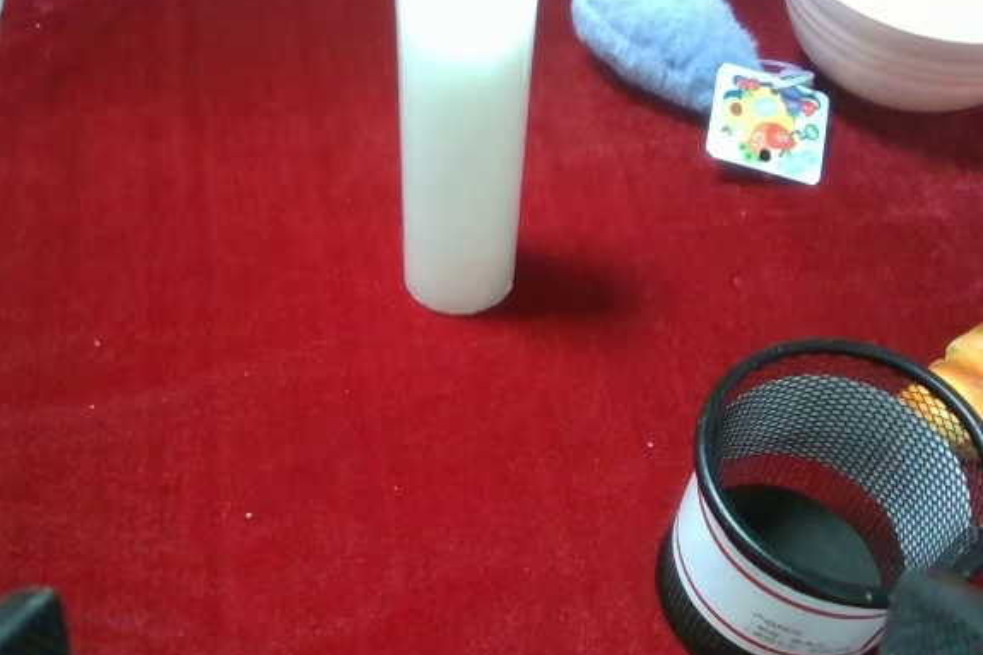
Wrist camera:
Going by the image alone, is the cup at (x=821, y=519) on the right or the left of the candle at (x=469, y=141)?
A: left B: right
B
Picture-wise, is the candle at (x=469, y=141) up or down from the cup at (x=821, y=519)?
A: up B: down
A
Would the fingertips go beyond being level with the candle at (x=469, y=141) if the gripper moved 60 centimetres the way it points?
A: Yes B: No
A
